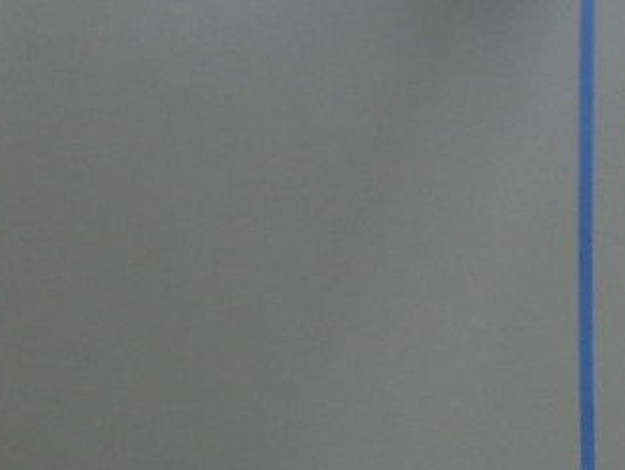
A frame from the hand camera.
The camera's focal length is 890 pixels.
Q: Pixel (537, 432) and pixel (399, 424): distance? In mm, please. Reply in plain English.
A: I get 85 mm.
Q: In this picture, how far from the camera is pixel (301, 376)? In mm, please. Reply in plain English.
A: Approximately 408 mm.
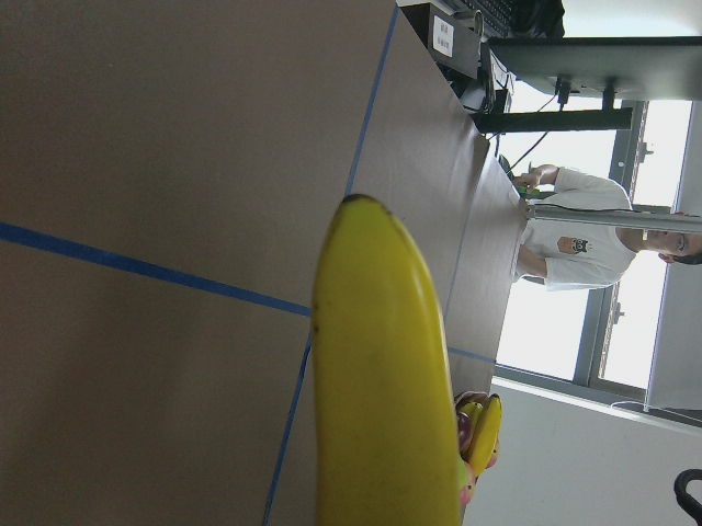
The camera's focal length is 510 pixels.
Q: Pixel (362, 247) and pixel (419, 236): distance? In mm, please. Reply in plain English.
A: I get 661 mm.
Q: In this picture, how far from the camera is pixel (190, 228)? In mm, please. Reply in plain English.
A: Approximately 418 mm.
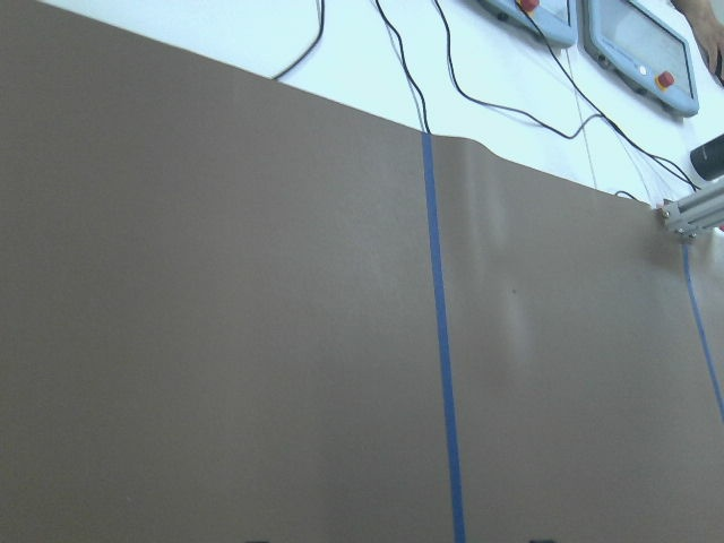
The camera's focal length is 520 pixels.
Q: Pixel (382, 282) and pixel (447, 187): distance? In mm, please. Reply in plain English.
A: I get 133 mm.
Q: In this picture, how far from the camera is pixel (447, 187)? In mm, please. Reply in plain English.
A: Approximately 510 mm.
